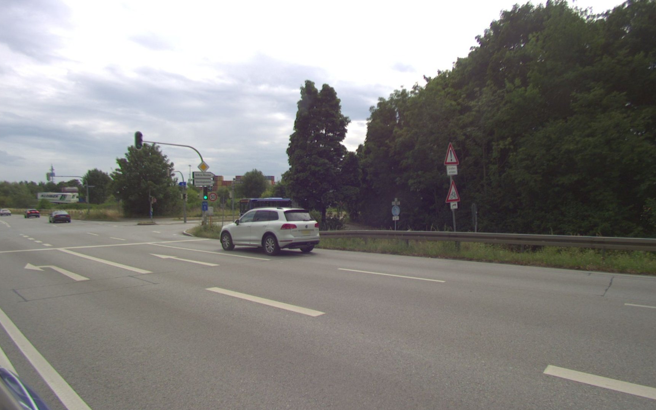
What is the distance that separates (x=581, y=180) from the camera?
19.9m

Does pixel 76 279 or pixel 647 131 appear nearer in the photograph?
pixel 76 279

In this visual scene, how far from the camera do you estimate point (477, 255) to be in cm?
1183

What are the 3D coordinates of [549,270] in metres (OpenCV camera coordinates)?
(5.59, 1.60, 9.51)

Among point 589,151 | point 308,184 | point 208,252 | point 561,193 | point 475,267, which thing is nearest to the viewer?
point 475,267

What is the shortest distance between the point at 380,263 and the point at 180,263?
6070 millimetres

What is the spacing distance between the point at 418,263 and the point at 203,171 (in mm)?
18537

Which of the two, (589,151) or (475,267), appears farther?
(589,151)

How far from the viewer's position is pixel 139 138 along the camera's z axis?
22322 mm

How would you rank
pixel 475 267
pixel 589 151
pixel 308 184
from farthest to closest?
pixel 308 184, pixel 589 151, pixel 475 267

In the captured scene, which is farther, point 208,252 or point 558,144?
point 558,144

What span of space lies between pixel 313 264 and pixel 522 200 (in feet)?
52.7

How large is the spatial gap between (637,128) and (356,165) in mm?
16469

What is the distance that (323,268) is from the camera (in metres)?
10.3

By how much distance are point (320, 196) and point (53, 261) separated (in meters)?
17.6

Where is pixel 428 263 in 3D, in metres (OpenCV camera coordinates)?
(2.99, 1.68, 11.21)

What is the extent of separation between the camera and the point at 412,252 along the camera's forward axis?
43.2 feet

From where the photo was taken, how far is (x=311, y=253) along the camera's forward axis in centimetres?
1446

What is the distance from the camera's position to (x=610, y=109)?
18551 mm

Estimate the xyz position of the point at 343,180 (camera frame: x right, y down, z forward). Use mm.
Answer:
(1146, -1792, 28357)

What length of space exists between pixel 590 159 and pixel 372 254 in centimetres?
1210

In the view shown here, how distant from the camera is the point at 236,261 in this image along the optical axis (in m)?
12.1

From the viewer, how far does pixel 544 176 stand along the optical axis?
20285 mm
